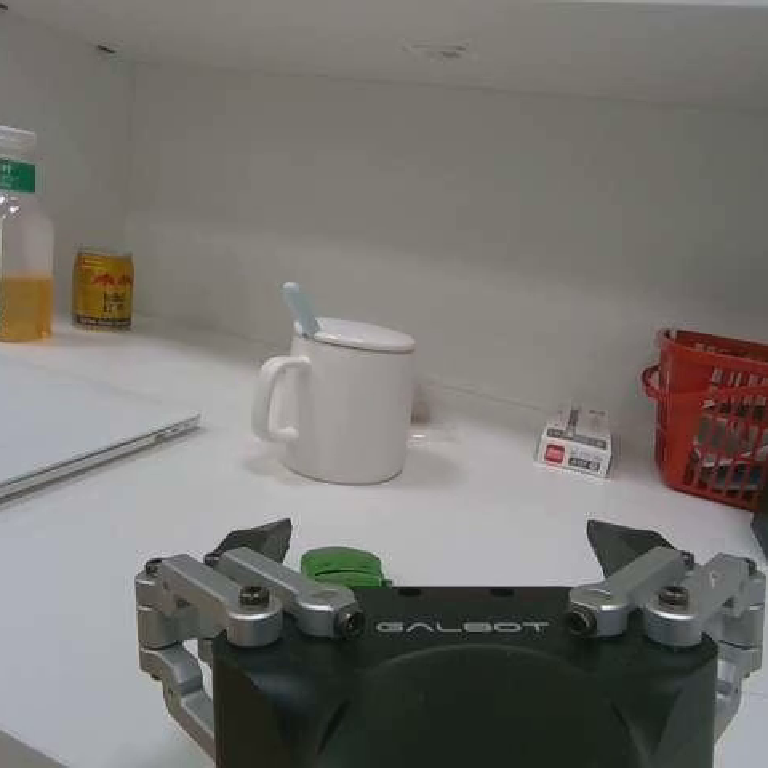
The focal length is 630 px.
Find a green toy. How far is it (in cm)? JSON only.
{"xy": [346, 564], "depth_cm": 28.0}
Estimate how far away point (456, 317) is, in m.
0.711
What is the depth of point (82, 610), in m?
0.248
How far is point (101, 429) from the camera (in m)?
0.399
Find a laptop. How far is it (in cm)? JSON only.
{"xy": [18, 440], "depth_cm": 36.1}
